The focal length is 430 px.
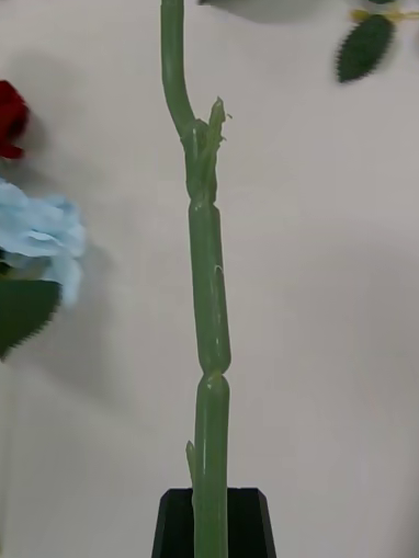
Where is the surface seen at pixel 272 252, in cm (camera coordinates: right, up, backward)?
(4.1, 1.7, -28.2)

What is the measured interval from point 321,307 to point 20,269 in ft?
0.69

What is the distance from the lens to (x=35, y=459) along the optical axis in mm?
313

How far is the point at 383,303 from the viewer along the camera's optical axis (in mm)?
259

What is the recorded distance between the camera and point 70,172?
33.5 centimetres

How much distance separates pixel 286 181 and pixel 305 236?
0.128ft

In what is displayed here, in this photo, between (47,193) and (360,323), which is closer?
(360,323)

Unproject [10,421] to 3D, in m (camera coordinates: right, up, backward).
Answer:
(-0.152, -0.109, -0.323)

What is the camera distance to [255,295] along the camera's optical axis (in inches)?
11.10

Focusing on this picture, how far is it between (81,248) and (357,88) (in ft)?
0.69

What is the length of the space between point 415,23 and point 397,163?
0.09 metres

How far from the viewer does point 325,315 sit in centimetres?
26.8

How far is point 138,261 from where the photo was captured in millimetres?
309

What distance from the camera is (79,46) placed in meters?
0.35

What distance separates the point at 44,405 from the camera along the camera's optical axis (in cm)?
31.7

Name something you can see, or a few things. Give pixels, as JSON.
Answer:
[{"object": "thin green stem", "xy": [206, 375]}]

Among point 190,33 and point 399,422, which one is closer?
point 399,422
